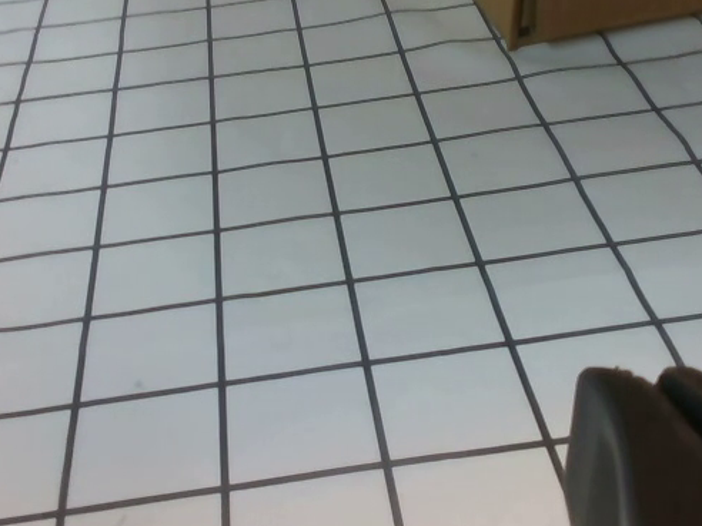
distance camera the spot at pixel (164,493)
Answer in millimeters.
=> Roughly 253 millimeters from the viewpoint.
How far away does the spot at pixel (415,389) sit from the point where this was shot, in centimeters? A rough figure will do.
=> Estimated at 28 centimeters.
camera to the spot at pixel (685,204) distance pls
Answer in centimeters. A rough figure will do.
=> I'd say 33 centimeters.
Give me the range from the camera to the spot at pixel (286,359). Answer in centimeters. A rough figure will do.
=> Depth: 29 centimeters.
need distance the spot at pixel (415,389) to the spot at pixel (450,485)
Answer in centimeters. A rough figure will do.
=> About 4 centimeters apart.
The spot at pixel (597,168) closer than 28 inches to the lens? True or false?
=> true
